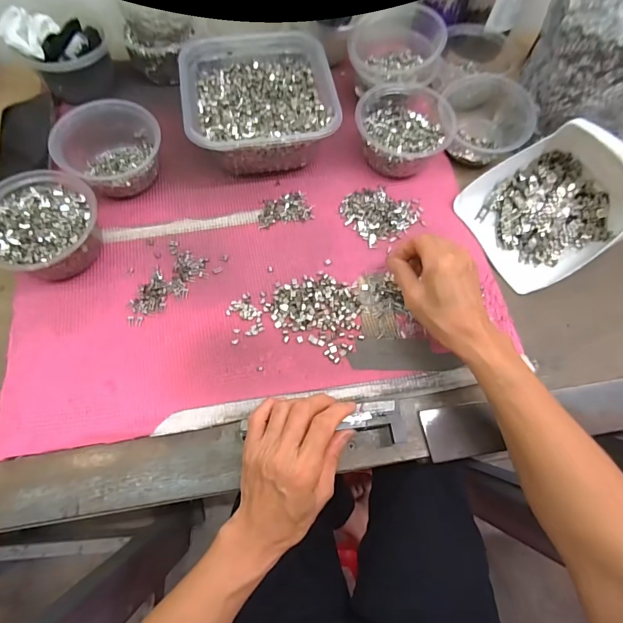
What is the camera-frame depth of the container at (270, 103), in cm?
47.7
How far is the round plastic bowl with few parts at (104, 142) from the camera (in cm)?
44.1
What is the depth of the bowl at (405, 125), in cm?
47.8
